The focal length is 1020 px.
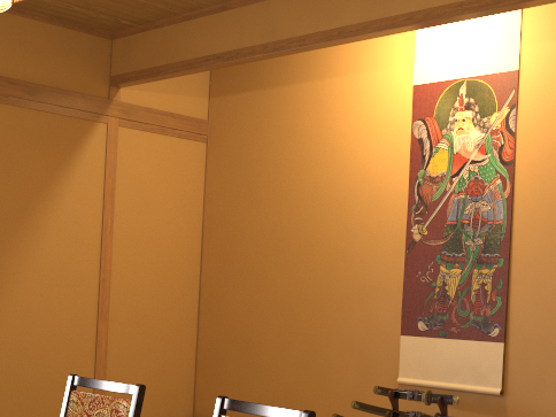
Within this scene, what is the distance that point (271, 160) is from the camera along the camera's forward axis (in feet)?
21.1

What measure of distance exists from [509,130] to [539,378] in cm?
125

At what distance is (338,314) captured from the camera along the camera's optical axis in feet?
19.5

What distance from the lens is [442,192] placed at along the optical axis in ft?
18.1

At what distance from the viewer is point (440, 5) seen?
4639 millimetres

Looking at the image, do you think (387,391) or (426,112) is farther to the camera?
(426,112)

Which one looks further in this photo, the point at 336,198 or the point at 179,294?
the point at 179,294

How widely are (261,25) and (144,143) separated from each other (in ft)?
4.64

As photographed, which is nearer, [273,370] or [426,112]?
[426,112]

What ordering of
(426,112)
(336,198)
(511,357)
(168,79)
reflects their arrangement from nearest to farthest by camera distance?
(511,357) < (426,112) < (336,198) < (168,79)

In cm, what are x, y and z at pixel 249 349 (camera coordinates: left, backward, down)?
(18, -640, 89)

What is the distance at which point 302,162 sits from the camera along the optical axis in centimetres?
625

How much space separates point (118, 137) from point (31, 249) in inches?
37.4

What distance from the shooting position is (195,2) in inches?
222

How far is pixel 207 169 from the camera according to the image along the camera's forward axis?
684cm

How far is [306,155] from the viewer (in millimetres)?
6232

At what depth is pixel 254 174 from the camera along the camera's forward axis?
653 centimetres

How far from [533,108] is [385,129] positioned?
913 mm

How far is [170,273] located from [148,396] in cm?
81

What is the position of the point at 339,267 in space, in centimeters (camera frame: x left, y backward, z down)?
(-36, -596, 34)

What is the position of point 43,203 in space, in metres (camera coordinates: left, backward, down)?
(1.38, -5.91, -0.03)

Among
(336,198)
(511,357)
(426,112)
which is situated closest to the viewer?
(511,357)

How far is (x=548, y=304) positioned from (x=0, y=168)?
9.99 feet
